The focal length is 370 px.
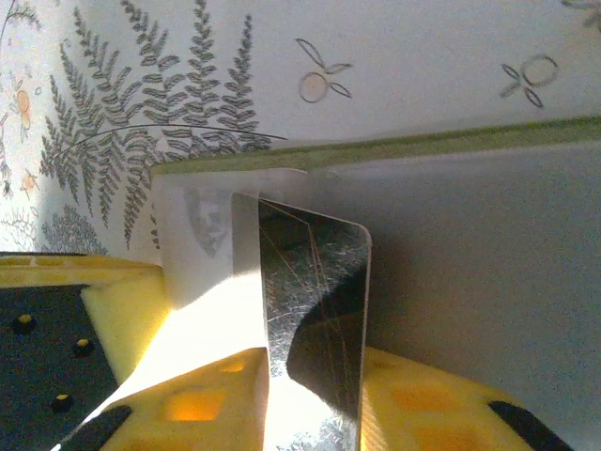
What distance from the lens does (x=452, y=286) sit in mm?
88

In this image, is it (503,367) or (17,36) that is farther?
(17,36)

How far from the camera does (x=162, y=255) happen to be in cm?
14.4

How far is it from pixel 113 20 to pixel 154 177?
0.204ft

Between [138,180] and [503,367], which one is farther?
[138,180]

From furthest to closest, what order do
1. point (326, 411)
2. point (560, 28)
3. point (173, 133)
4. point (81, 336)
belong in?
1. point (173, 133)
2. point (81, 336)
3. point (326, 411)
4. point (560, 28)

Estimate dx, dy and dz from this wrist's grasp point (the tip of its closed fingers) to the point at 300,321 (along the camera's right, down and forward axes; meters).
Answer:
(-0.002, -0.012, -0.002)

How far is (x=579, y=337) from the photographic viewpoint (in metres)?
0.076

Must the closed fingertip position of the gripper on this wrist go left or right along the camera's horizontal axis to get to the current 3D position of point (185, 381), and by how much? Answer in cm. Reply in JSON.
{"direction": "left", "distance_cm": 2.5}

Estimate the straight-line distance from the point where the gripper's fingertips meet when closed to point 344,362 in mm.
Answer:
13

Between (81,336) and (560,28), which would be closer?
(560,28)

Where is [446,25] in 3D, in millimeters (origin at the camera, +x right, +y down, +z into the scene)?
(31, -43, 79)

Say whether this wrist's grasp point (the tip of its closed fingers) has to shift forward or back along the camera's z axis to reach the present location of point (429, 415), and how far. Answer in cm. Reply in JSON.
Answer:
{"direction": "back", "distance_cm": 3.3}

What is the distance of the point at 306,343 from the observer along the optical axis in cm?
9.0

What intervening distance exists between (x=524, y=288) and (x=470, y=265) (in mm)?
12

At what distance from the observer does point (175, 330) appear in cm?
14.8

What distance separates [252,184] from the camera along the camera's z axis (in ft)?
0.375

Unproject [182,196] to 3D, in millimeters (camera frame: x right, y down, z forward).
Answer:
(-43, -10, 132)

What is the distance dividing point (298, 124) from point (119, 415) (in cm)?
7.9

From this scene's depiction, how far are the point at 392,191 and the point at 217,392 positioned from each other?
6.0cm

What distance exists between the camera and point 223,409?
0.064m

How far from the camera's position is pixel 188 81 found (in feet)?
0.406

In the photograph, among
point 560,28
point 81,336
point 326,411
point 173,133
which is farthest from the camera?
point 173,133

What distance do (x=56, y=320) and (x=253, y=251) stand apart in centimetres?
6.1

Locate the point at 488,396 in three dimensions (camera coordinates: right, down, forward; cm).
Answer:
(3.3, 3.0, 6.4)

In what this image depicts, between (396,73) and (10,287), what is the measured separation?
0.119m

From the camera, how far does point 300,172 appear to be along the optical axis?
0.105 m
